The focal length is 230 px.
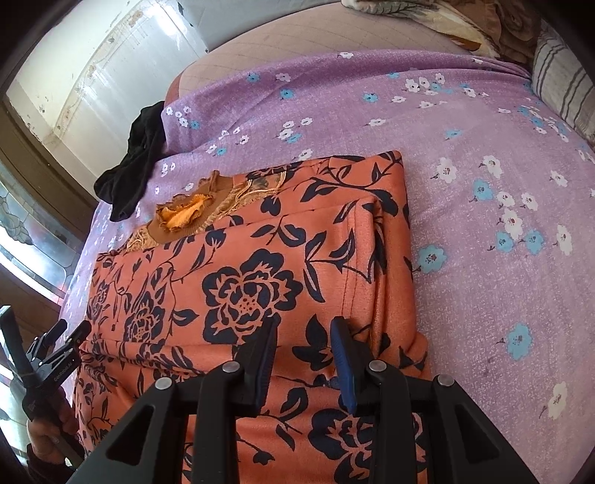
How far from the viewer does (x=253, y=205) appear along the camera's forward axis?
20.2 cm

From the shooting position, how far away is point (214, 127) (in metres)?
0.392

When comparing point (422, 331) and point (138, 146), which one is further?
point (138, 146)

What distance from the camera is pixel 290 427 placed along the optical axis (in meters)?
0.104

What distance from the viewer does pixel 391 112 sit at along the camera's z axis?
0.232m

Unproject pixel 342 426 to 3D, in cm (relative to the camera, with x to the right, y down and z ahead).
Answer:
(2.2, 8.7, 9.6)

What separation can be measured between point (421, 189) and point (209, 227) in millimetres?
200

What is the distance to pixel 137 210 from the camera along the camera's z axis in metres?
0.391

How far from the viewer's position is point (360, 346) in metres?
0.090

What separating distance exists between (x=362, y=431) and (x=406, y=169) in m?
0.201

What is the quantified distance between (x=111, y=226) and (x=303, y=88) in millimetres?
555

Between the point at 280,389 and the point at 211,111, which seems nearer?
the point at 280,389

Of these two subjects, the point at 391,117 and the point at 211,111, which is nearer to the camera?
the point at 391,117

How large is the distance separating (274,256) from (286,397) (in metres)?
0.094

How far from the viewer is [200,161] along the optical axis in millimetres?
348

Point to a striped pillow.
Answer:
(561, 82)

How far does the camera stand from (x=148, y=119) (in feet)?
1.318

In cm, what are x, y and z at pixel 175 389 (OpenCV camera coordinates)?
(-4.5, 4.6, 6.3)
